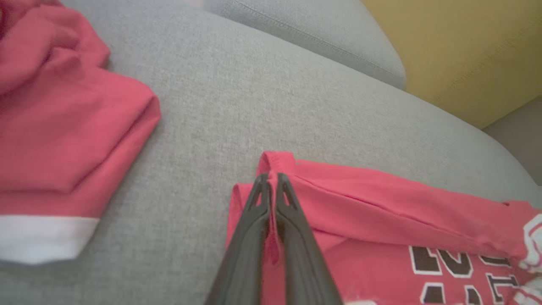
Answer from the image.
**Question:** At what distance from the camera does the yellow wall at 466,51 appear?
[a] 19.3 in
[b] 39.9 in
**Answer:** [a]

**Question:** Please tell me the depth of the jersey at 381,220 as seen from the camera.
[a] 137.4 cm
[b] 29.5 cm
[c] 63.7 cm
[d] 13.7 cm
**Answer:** [d]

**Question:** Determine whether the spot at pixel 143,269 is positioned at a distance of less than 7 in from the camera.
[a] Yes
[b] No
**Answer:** [a]

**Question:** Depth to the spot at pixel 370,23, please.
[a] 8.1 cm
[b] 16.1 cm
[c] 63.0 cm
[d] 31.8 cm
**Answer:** [c]

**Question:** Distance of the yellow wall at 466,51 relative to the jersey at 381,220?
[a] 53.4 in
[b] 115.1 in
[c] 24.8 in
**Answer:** [c]

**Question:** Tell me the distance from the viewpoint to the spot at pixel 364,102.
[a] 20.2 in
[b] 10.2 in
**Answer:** [b]

